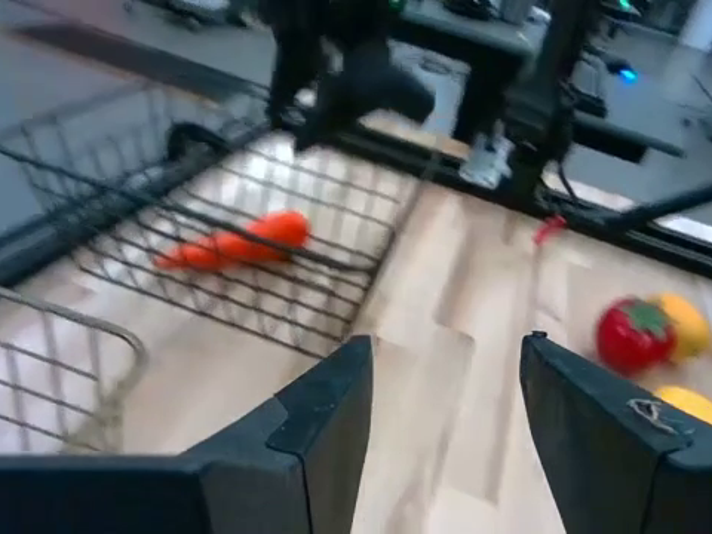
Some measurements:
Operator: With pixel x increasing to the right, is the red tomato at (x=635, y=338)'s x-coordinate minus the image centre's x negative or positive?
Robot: positive
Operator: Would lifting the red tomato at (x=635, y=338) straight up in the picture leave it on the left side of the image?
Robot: no
